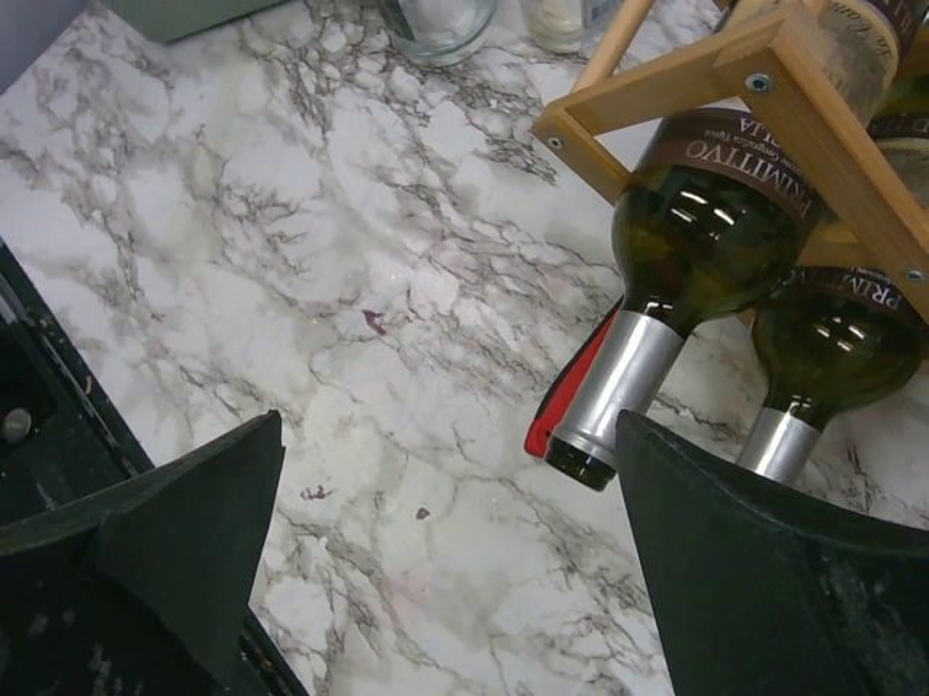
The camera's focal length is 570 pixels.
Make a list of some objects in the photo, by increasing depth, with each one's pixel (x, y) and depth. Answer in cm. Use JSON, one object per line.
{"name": "wooden wine rack", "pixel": [765, 61], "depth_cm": 15.5}
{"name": "green glass wine bottle", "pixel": [713, 215], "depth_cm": 20.5}
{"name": "green glass wine bottle", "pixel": [829, 342], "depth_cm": 25.8}
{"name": "red and black object", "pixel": [556, 400], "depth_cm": 36.7}
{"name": "clear glass jar", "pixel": [428, 32], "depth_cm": 48.2}

